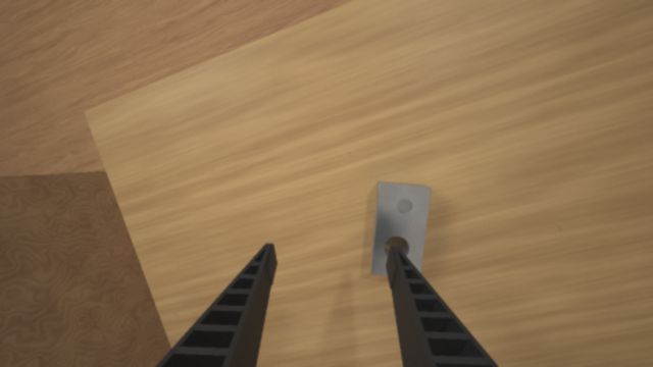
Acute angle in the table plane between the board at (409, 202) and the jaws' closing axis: 87 deg
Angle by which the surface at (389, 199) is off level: 0 deg
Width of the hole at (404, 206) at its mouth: 0.4 in
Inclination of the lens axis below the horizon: 80 deg
